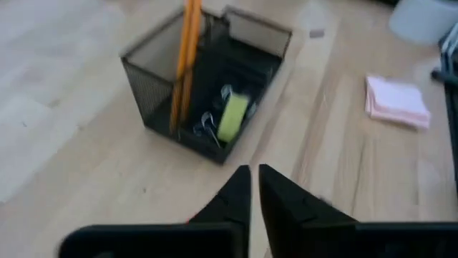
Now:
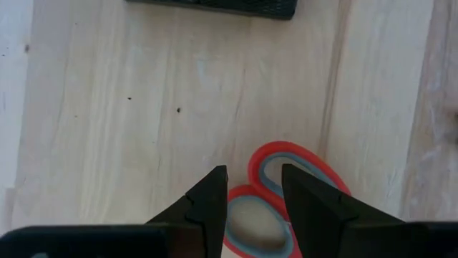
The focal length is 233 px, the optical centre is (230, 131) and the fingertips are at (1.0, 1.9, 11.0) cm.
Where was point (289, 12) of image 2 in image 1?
[222, 159]
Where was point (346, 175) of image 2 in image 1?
out of view
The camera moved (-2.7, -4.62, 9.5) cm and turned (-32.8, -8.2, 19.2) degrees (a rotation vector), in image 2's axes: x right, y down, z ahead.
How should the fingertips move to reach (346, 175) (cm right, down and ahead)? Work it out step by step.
Same point in image 1: out of view, so can't triangulate
Estimated depth ≈ 13.1 cm
Right of the camera = (x − centre x) × depth ÷ focal length = (346 − 230) × 13.1 ÷ 233 = 6.5 cm
Down from the camera = (y − centre y) × depth ÷ focal length = (175 − 131) × 13.1 ÷ 233 = 2.5 cm
From the fingertips = (right, down, depth) − fingertips = (6.5, 2.5, 13.1) − (1.0, 1.9, 11.0) = (5.5, 0.6, 2.1) cm
Is that point where the fingertips would close? no
